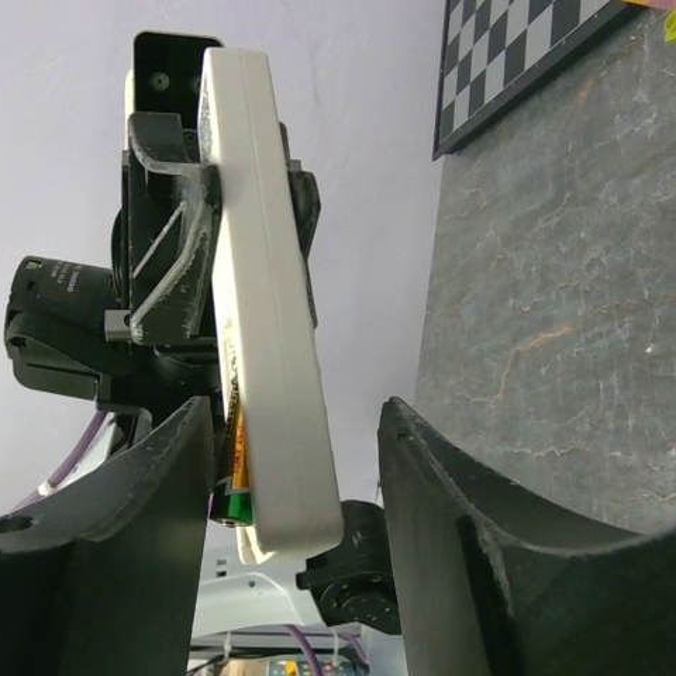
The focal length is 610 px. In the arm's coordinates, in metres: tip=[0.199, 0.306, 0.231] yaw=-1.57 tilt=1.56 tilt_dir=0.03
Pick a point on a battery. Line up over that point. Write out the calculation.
Battery: pixel (234, 486)
Spot straight below the gripper: (296, 408)
Offset right in the image ≈ -0.001 m
Offset up in the image ≈ -0.022 m
Image right, in the arm's axes = (cos(yaw), sin(yaw)) = (cos(-1.57), sin(-1.57)) = (0.001, -1.000)
Image up, in the arm's axes = (-sin(yaw), cos(yaw)) = (1.000, 0.001)
Move = offset right × image right + offset up × image up = -0.001 × (0.001, -1.000) + (-0.022) × (1.000, 0.001) = (-0.022, 0.001) m
Goal = tip + move = (0.199, 0.306) + (-0.022, 0.001) = (0.177, 0.307) m
Length of the move = √((-0.022)² + 0.001²) = 0.022 m
Lined up to begin with (within 0.02 m)? 0.022 ≥ 0.02, so no
